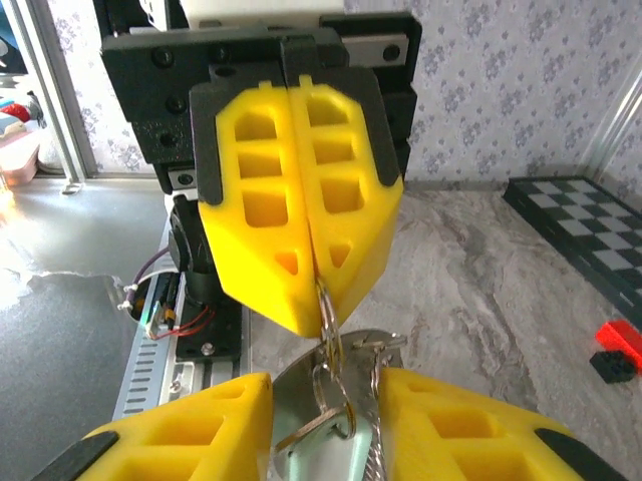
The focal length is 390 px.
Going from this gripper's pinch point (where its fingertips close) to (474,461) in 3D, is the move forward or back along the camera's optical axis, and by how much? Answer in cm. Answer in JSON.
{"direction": "back", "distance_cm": 3.4}

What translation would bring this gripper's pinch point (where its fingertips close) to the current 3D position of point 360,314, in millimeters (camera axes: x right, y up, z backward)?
(48, -58, -406)

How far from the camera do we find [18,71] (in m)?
0.96

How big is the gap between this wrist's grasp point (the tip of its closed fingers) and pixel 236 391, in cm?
2.3

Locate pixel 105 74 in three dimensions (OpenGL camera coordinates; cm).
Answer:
(-34.1, 26.2, -61.0)

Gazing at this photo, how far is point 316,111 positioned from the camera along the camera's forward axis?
108mm

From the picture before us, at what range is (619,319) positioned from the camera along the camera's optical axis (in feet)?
1.75

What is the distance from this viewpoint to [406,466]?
0.219ft

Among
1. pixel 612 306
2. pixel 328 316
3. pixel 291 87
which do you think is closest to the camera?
pixel 328 316

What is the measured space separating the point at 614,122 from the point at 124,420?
978 millimetres

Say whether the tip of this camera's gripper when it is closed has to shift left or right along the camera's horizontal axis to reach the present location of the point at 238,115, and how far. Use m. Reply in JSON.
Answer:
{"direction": "left", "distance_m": 0.023}

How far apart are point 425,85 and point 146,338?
598mm

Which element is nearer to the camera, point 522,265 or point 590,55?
point 522,265

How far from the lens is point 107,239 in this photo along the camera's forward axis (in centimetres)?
56.5

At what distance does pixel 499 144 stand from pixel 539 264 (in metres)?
0.29

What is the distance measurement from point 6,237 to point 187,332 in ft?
1.09

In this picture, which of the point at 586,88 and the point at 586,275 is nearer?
the point at 586,275

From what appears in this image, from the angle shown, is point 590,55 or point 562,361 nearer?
point 562,361

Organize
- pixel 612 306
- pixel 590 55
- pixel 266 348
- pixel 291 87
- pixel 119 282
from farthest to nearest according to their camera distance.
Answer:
pixel 590 55 > pixel 612 306 > pixel 119 282 > pixel 266 348 > pixel 291 87

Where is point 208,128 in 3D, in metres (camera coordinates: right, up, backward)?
(-0.029, 0.029, -0.101)

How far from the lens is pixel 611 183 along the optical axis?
0.81m

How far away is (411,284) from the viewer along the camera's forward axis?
552 millimetres

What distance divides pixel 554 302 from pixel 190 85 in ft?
1.90

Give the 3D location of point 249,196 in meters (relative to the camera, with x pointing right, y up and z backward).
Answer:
(-0.018, 0.011, -0.095)

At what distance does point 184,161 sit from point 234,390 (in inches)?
3.78

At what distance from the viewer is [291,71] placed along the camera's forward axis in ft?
0.36

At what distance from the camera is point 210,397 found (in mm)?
77
